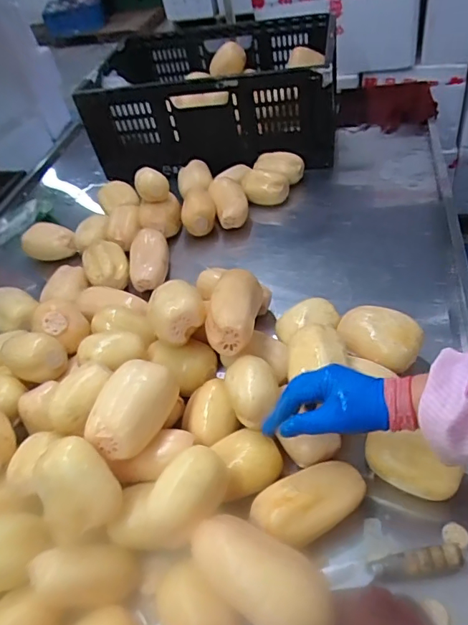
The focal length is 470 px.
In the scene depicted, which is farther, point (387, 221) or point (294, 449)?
point (387, 221)

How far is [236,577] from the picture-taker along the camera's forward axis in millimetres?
430

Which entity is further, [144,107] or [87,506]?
[144,107]

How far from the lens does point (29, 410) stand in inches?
24.90

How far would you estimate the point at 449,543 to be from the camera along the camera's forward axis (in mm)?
487

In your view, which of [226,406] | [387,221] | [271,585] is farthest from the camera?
[387,221]

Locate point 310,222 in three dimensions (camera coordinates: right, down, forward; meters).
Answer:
(0.163, -0.189, 0.995)

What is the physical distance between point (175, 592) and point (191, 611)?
0.090 feet

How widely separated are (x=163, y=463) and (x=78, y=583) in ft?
0.486

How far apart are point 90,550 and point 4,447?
16.1 cm

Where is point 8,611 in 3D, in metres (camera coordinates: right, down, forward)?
(-0.226, 0.299, 0.463)

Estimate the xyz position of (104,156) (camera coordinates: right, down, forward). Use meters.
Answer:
(-0.311, -0.373, 1.178)

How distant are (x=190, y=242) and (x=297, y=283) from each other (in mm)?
265

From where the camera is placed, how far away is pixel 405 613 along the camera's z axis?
1.500 ft

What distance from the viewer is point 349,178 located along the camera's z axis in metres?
1.738

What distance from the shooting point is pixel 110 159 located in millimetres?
1180

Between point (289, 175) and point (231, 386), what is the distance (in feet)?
2.022

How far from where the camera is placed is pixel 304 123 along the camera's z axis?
1.080 m

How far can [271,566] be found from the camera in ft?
1.393

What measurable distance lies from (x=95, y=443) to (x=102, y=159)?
847mm

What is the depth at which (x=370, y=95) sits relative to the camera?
1292 millimetres

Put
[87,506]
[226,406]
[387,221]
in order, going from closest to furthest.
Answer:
1. [87,506]
2. [226,406]
3. [387,221]

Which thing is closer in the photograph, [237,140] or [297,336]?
[297,336]
